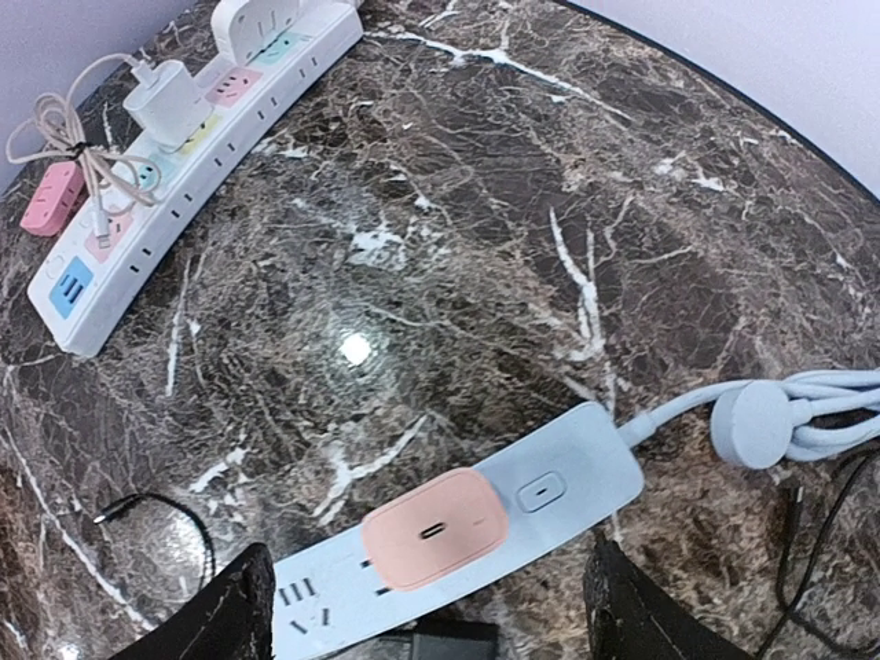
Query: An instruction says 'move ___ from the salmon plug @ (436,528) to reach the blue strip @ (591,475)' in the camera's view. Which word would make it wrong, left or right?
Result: left
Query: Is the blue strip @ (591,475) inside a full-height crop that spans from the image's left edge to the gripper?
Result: no
